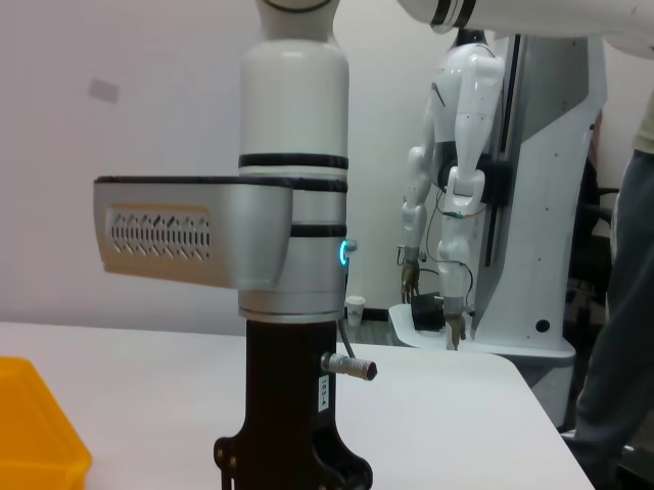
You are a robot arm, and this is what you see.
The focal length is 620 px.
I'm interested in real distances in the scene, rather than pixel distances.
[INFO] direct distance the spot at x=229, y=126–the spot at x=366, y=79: 76.0 in
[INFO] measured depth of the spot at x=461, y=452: 19.7 in
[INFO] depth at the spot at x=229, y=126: 27.4 in
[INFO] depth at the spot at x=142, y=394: 22.1 in
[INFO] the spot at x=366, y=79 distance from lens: 99.4 in
